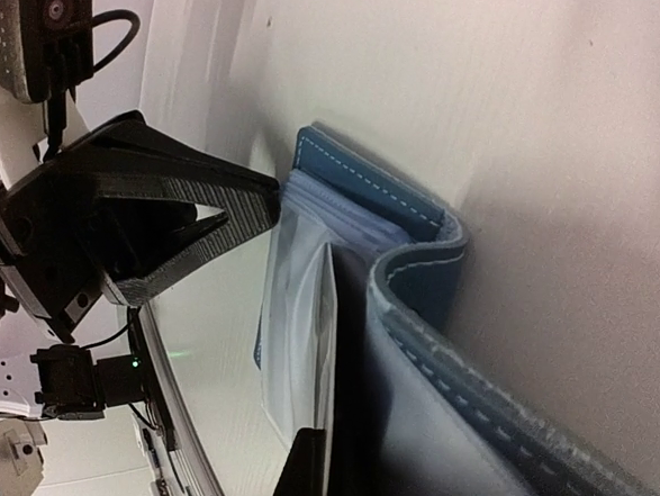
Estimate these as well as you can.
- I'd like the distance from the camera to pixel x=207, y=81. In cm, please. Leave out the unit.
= 18.3
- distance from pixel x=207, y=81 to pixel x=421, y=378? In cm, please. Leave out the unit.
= 18.0
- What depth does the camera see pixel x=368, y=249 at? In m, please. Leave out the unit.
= 0.085
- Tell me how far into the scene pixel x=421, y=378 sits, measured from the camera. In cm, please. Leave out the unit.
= 6.4
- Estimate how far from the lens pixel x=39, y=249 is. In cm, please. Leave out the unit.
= 11.3
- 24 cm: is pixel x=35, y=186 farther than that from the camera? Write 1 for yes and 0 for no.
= 0
